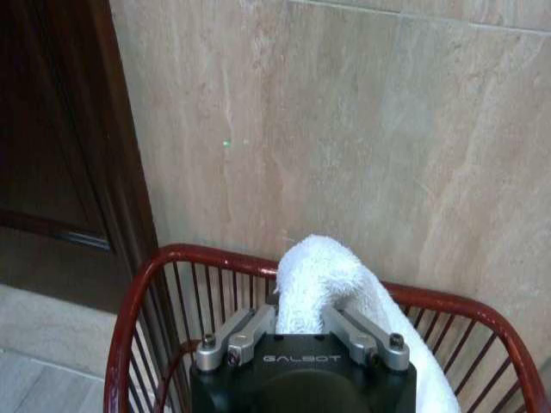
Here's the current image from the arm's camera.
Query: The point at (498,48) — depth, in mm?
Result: 190 mm
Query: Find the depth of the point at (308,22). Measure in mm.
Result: 206 mm
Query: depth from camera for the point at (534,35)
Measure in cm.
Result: 18 cm
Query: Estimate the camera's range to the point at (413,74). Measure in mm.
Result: 207 mm
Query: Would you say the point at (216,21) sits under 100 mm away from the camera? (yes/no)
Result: No
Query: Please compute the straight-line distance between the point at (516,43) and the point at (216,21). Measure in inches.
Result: 8 in
